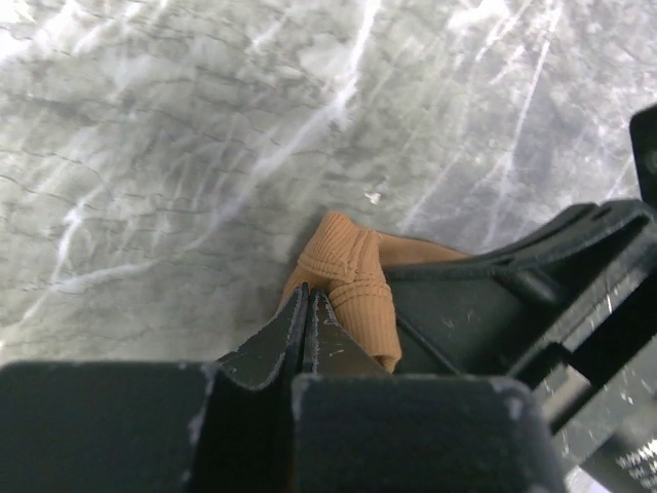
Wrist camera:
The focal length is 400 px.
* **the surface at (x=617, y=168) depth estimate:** 282 mm.
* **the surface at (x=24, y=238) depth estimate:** 113 mm.
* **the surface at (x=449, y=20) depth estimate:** 162 mm.
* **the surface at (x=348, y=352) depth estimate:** 87 mm.
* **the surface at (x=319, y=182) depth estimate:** 158 mm.
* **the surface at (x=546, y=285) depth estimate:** 123 mm.
